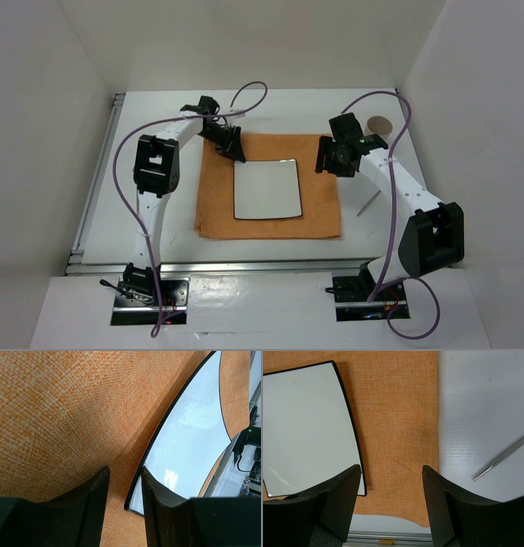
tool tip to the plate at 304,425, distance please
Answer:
approx. 0.199 m
